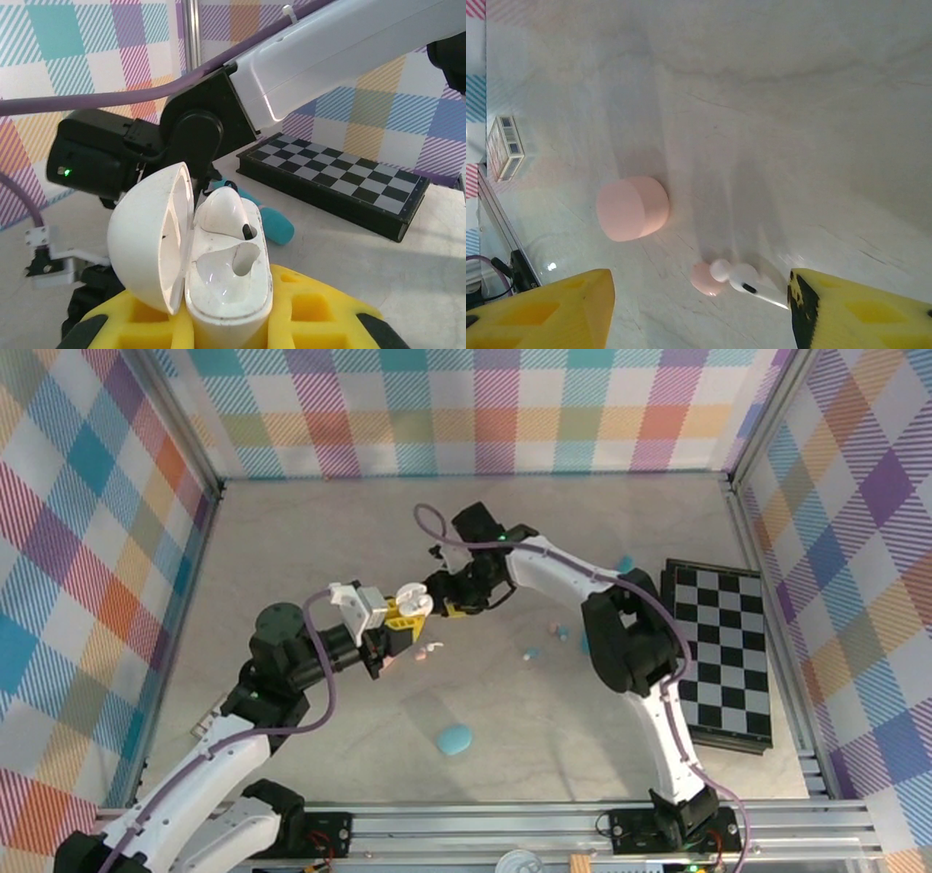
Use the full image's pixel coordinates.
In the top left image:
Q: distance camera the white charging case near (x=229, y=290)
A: The depth is 2.6 inches.
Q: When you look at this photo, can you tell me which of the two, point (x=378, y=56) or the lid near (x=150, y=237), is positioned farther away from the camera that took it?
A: Point (x=378, y=56), it's more distant.
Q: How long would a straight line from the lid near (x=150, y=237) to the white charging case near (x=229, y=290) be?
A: Straight line: 0.9 inches.
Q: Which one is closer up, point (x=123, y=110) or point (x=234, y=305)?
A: Point (x=234, y=305) is nearer the lens.
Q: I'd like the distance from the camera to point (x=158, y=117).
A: The camera is 32.2 inches from point (x=158, y=117).
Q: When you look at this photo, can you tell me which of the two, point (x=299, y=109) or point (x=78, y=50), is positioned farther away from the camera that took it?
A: Point (x=299, y=109) is the more distant one.
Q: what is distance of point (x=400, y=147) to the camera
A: It's about 27.3 inches away.
